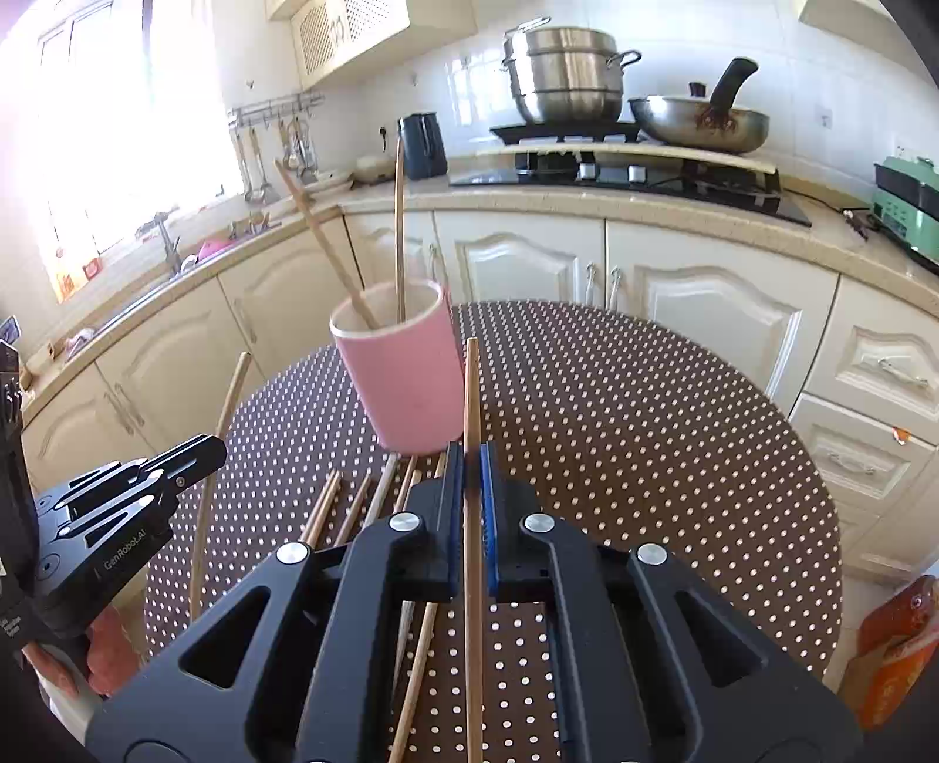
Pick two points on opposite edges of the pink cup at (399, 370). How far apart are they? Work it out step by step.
Real span ≈ 7.6 cm
Edges: (356, 389), (457, 347)
Span in pixels = √((457 − 356)² + (389 − 347)²) = 109 px
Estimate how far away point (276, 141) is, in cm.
118.9
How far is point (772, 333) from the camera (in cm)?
43.4
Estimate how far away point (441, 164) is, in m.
1.07
